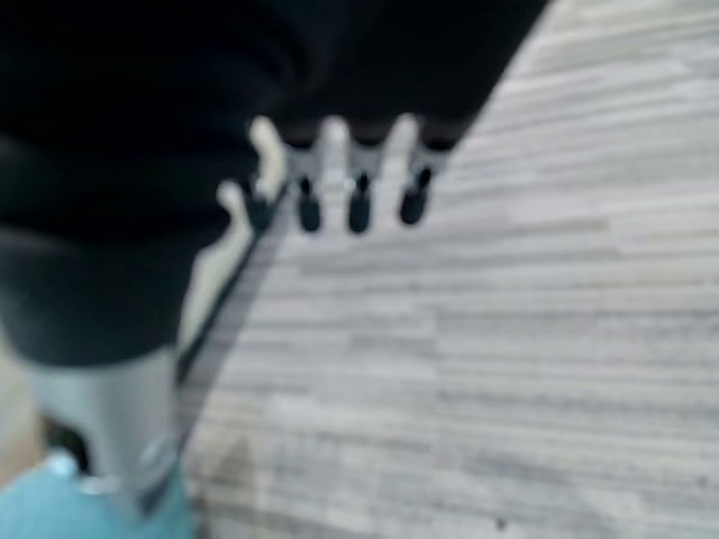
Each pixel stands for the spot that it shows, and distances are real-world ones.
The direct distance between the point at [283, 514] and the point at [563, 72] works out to 106.4 centimetres.
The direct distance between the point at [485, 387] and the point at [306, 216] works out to 37.9 centimetres.
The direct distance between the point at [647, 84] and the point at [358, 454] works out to 89.2 centimetres.
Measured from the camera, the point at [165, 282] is 6.7 centimetres away.
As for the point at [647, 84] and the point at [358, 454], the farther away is the point at [647, 84].
